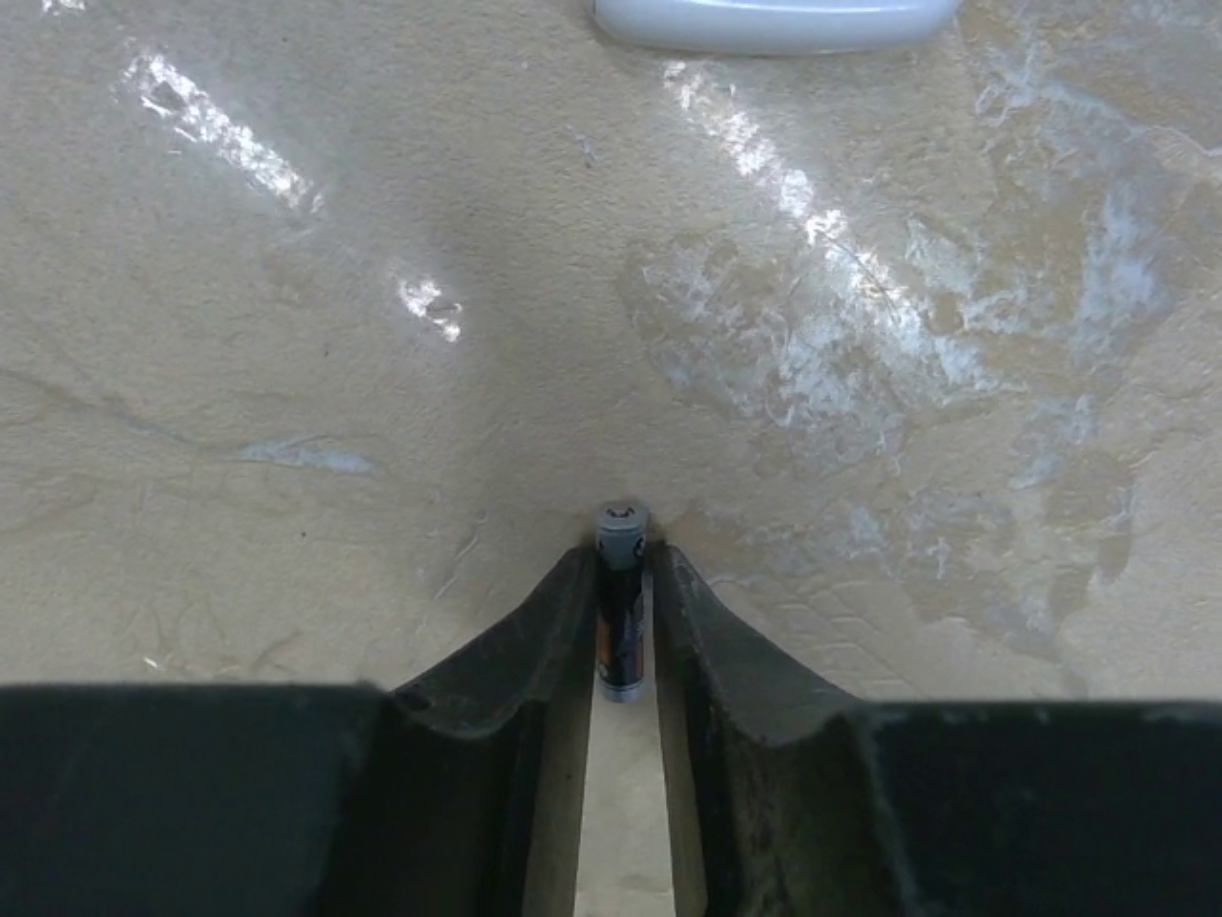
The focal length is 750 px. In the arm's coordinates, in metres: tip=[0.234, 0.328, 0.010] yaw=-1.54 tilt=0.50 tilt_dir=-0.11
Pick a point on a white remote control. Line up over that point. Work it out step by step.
White remote control: pixel (715, 29)
Going straight down, the gripper lands at: (619, 560)
Gap right in the picture ≈ 0.013 m
Gap up in the picture ≈ 0.090 m
Picture right, in the arm's axes = (cos(yaw), sin(yaw)) = (cos(-1.54), sin(-1.54)) = (0.031, -1.000)
Picture up, in the arm's axes = (-sin(yaw), cos(yaw)) = (1.000, 0.031)
Move = gap right × picture right + gap up × picture up = 0.013 × (0.031, -1.000) + 0.090 × (1.000, 0.031) = (0.090, -0.010) m
Target = tip + move = (0.234, 0.328) + (0.090, -0.010) = (0.324, 0.318) m
Distance to move = √(0.090² + (-0.010)²) = 0.091 m
Lined up already (within 0.02 m)? 0.091 ≥ 0.02, so no
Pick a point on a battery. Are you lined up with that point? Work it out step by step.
Battery: pixel (621, 524)
Going straight down, the gripper lands at: (619, 560)
Gap right in the picture ≈ 0.000 m
Gap up in the picture ≈ 0.009 m
Picture right, in the arm's axes = (cos(yaw), sin(yaw)) = (cos(-1.54), sin(-1.54)) = (0.031, -1.000)
Picture up, in the arm's axes = (-sin(yaw), cos(yaw)) = (1.000, 0.031)
Move = gap right × picture right + gap up × picture up = 0.000 × (0.031, -1.000) + 0.009 × (1.000, 0.031) = (0.009, 0.000) m
Target = tip + move = (0.234, 0.328) + (0.009, 0.000) = (0.243, 0.328) m
Distance to move = √(0.009² + 0.000²) = 0.009 m
Lined up (within 0.02 m)? 0.009 < 0.02, so yes
